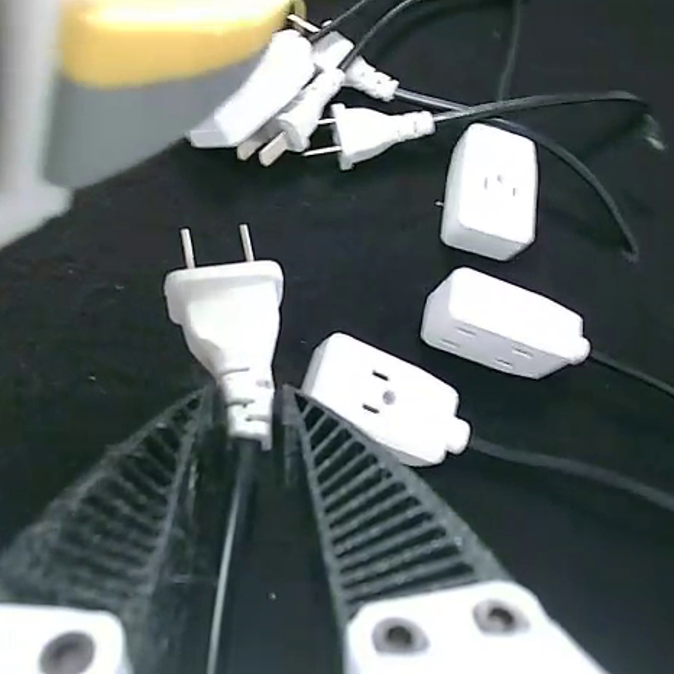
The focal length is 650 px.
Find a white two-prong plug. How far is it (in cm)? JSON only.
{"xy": [224, 305], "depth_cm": 12.9}
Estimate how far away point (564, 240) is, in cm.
26.9
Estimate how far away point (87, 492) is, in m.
0.093
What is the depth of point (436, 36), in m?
0.287
